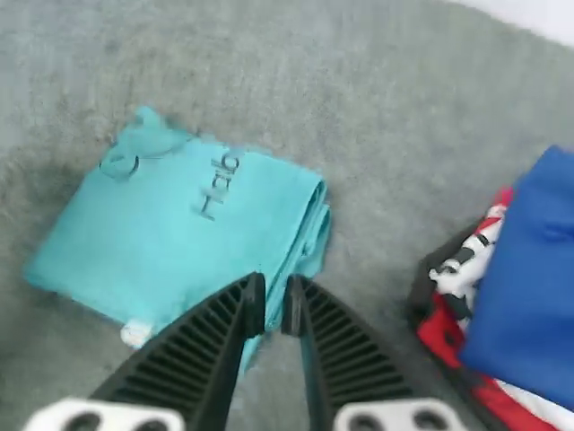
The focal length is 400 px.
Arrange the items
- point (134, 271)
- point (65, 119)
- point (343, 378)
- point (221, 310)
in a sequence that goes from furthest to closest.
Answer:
point (65, 119), point (134, 271), point (221, 310), point (343, 378)

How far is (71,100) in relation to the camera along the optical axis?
1.087 ft

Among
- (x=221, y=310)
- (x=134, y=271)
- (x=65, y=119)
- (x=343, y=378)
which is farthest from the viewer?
(x=65, y=119)

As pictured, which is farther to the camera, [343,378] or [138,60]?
[138,60]

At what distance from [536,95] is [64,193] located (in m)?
0.436

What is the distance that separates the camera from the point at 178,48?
368mm

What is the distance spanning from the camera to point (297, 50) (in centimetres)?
38.6

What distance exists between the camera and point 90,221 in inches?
10.76

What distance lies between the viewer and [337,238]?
31.1cm

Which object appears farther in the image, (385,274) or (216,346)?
(385,274)

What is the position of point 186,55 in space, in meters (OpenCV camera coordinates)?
(-0.097, -0.145, 0.366)

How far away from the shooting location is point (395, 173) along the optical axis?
0.343m

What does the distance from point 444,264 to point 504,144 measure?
0.540 feet

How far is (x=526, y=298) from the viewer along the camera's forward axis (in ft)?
0.807

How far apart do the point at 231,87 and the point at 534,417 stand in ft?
1.081

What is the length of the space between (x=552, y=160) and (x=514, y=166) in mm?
104

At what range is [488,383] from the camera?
25.8 centimetres

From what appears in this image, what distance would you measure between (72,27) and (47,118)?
0.327 ft

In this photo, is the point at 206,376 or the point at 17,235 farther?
the point at 17,235

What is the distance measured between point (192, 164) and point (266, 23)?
185mm

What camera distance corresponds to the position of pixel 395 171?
1.129 feet

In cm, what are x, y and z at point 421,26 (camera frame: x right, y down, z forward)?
(13.1, -19.7, 42.2)

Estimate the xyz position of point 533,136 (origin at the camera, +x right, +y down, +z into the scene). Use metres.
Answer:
(0.223, -0.074, 0.379)
